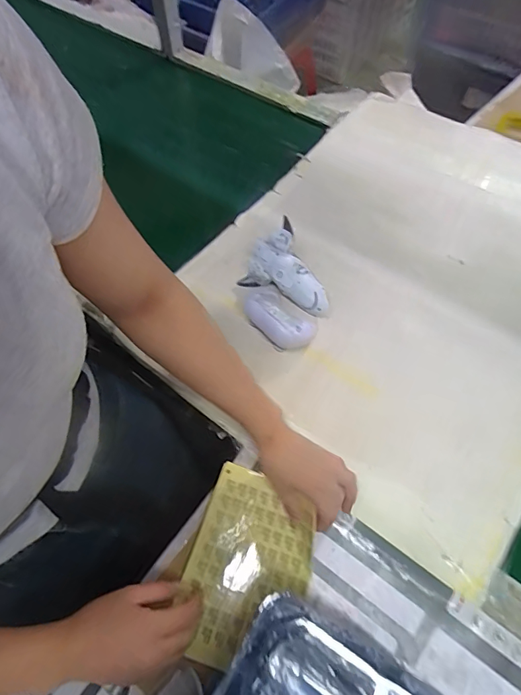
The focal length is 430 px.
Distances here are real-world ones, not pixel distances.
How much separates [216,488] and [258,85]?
0.91 metres

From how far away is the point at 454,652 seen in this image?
1.554 feet

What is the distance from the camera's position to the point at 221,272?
0.73 metres

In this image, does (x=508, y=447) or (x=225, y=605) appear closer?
(x=225, y=605)

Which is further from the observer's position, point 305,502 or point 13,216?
point 305,502

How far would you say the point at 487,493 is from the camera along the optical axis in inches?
21.39

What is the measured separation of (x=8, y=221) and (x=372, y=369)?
0.53m

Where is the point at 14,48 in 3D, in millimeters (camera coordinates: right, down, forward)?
(-119, -145, 211)

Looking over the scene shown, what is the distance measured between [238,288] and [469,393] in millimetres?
384

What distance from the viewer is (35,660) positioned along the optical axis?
1.194ft

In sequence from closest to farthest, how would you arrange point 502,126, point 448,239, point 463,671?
1. point 463,671
2. point 448,239
3. point 502,126

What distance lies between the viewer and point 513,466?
1.826 feet

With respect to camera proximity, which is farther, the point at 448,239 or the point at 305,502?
the point at 448,239

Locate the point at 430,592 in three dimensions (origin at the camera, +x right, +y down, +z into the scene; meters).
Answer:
(0.195, 0.280, 0.498)

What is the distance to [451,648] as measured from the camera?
47.5 cm

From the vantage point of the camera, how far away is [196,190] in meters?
0.86

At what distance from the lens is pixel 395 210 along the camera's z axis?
0.80 m

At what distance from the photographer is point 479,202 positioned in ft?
2.61

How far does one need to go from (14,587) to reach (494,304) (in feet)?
2.39

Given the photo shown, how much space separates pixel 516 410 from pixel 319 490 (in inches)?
12.21

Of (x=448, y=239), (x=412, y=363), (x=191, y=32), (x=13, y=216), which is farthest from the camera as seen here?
(x=191, y=32)

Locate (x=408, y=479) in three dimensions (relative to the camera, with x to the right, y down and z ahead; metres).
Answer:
(0.191, 0.170, 0.561)

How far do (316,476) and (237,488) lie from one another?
114mm
